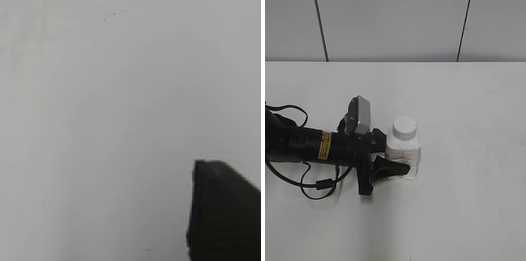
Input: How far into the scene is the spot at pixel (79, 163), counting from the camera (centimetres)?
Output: From the look of it, the spot at pixel (79, 163) is 37.7 cm from the camera.
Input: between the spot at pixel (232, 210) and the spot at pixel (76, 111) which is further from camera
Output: Looking at the spot at pixel (232, 210) and the spot at pixel (76, 111), the one further back is the spot at pixel (76, 111).
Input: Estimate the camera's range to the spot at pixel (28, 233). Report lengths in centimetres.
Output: The distance between the camera and the spot at pixel (28, 233) comes out to 35.1 cm.
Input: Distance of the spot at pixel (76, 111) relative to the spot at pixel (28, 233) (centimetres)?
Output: The distance from the spot at pixel (28, 233) to the spot at pixel (76, 111) is 9.6 cm.
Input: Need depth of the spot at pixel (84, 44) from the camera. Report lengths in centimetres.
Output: The spot at pixel (84, 44) has a depth from the camera of 42.7 cm.
